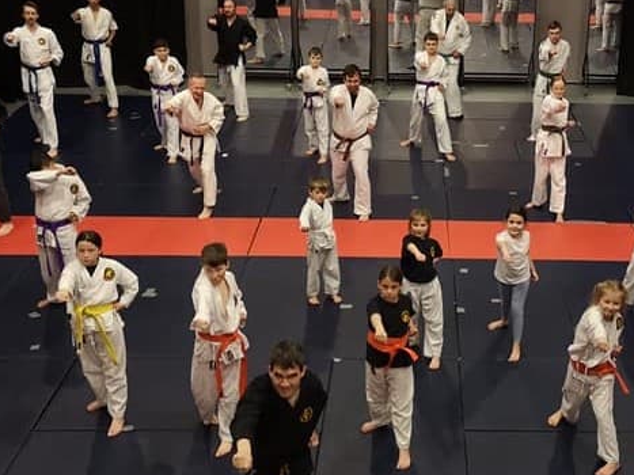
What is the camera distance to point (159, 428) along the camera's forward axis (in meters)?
6.77

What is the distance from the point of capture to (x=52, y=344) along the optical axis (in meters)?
7.89

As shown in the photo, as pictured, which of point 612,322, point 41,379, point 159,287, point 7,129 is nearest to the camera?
point 612,322

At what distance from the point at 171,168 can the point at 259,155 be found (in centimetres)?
109

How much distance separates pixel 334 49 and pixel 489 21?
2388mm

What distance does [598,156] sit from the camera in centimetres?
1215

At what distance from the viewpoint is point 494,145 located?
497 inches

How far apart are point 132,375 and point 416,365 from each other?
6.72 ft

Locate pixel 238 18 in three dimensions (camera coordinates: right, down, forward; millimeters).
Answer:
(-988, -2759, 13024)

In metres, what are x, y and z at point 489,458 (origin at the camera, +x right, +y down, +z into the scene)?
(1.08, 1.39, 6.39)

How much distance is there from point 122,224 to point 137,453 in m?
4.06

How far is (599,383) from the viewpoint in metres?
6.05

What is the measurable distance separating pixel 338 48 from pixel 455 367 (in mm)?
9092

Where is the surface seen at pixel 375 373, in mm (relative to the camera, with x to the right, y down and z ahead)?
(359, 838, 6282)

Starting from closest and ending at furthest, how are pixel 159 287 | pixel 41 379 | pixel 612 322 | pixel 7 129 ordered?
pixel 612 322 → pixel 41 379 → pixel 159 287 → pixel 7 129

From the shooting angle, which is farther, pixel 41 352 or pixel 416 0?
pixel 416 0

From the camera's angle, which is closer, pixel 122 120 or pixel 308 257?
pixel 308 257

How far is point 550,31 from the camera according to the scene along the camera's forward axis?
12.1m

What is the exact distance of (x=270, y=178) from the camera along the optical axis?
11458 mm

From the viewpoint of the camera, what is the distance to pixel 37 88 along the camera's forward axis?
39.0ft

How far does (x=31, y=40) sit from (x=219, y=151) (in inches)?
96.2

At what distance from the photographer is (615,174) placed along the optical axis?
11.5m

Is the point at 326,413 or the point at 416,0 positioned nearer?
the point at 326,413
